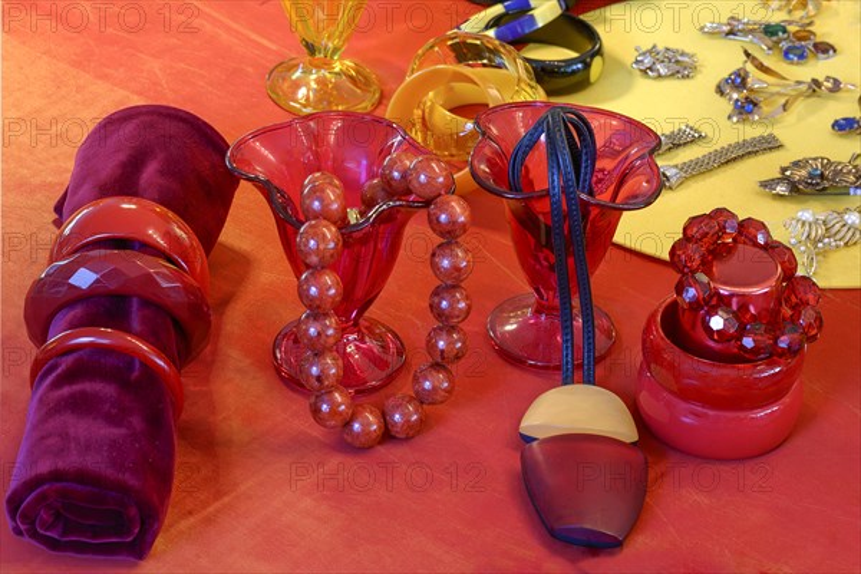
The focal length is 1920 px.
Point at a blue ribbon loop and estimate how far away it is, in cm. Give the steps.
Pixel: (566, 198)
Edges: (554, 106), (583, 382)
Size in pixels = √((583 − 554)² + (382 − 106)²) = 278 px
Real size ≈ 14.5 cm
Distance = focal length × real size ÷ size in pixels = 1920 × 14.5 ÷ 278 = 100.1 cm
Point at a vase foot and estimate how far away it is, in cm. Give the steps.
Pixel: (355, 352)
Edges: (273, 356), (405, 356)
Size in pixels = 405 − 273 = 132 px
Real size ≈ 7.2 cm
Distance = focal length × real size ÷ size in pixels = 1920 × 7.2 ÷ 132 = 104.7 cm
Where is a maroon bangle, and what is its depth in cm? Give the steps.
Pixel: (118, 283)
Edges: (32, 284), (205, 297)
Size in pixels = √((205 − 32)² + (297 − 284)²) = 173 px
Real size ≈ 8.9 cm
Distance = focal length × real size ÷ size in pixels = 1920 × 8.9 ÷ 173 = 98.8 cm
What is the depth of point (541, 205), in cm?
102.0
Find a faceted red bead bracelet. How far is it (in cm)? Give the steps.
Pixel: (729, 319)
Edges: (683, 228), (804, 345)
Size in pixels = √((804 − 683)² + (345 − 228)²) = 168 px
Real size ≈ 8.5 cm
Distance = focal length × real size ÷ size in pixels = 1920 × 8.5 ÷ 168 = 97.1 cm
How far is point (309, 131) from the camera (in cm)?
104.1
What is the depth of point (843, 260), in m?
1.145
